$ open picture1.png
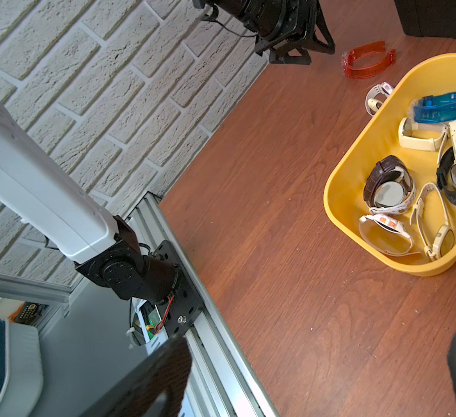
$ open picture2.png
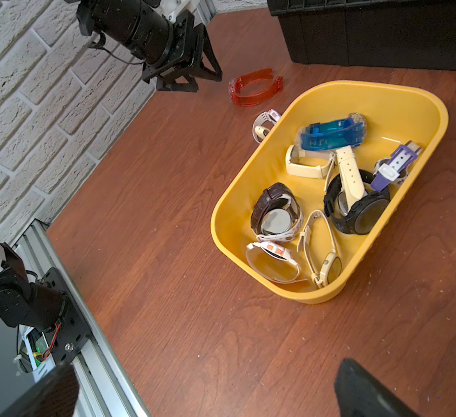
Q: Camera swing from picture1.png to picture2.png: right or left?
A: right
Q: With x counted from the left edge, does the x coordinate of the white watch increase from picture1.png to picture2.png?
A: no
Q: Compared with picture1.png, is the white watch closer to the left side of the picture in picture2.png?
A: yes
